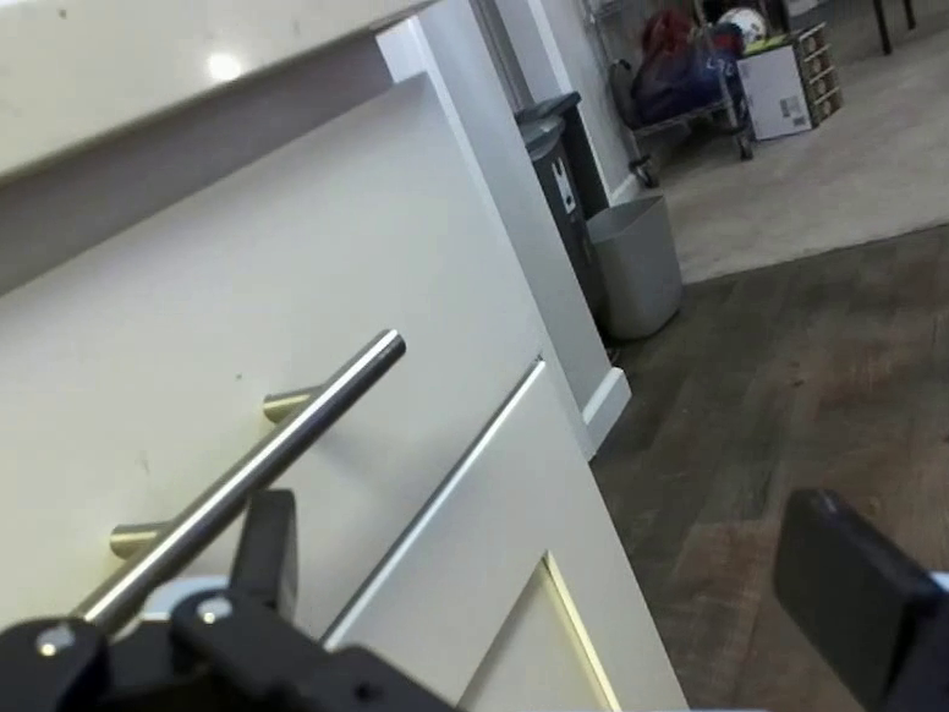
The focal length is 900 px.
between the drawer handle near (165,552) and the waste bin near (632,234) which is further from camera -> waste bin
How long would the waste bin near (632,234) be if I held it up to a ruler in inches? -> 12.7
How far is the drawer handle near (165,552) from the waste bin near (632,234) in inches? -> 79.2
